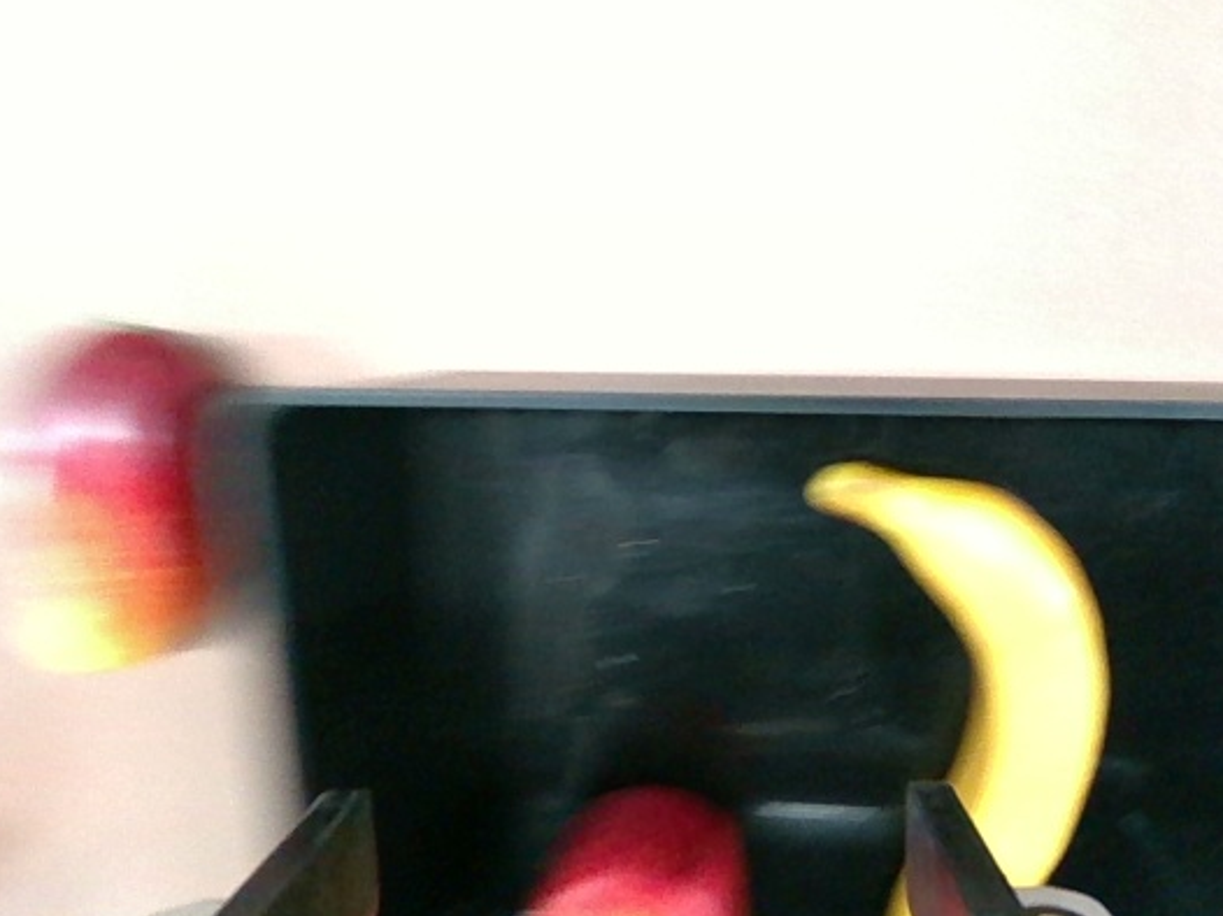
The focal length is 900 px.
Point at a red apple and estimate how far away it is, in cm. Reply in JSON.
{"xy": [98, 454], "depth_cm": 26.9}
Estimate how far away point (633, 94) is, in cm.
28.1
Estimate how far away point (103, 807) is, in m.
0.364
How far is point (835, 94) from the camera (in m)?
0.277
